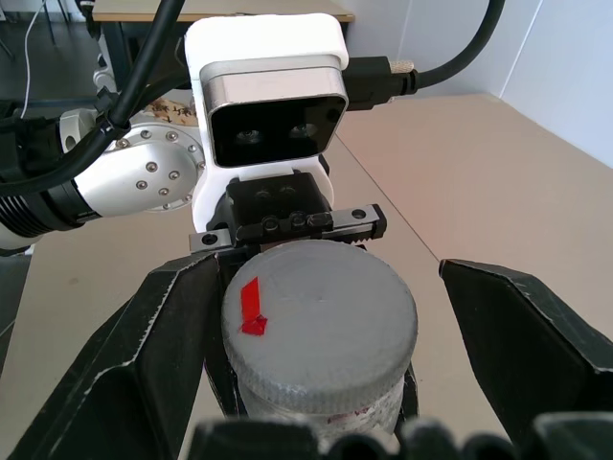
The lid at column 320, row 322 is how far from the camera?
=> About 8.5 cm.
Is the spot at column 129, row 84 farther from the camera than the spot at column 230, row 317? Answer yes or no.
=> yes
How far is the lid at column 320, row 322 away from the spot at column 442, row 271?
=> approx 3.6 cm
